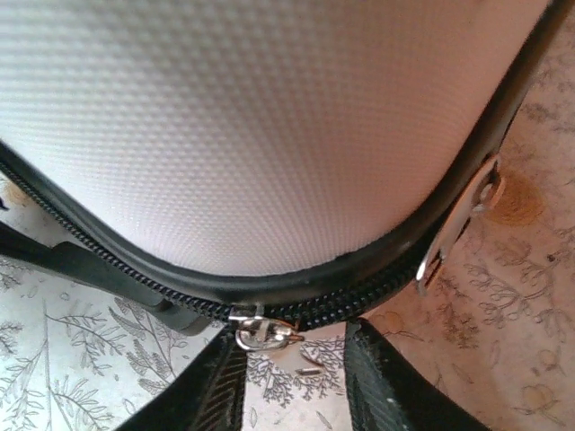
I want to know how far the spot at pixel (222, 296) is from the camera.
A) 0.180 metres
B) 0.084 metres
B)
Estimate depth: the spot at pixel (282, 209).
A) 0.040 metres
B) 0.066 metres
B)
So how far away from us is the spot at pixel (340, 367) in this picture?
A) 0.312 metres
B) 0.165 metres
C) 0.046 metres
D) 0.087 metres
B)
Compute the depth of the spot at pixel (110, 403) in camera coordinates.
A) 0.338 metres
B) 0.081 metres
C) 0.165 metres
C)
